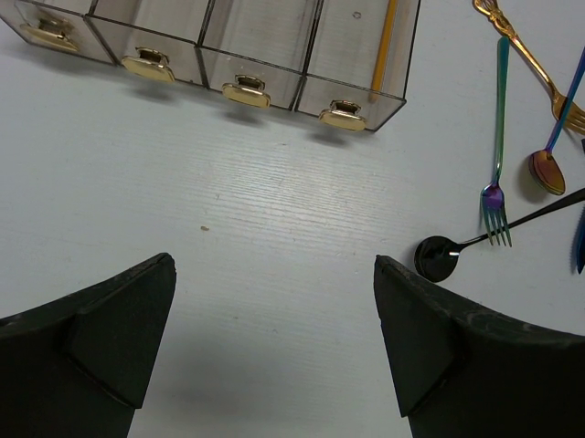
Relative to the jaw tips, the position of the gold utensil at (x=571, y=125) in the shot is higher.
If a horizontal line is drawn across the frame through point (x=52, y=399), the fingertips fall above it.
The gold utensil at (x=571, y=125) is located 0.369 metres from the end effector's fingertips.
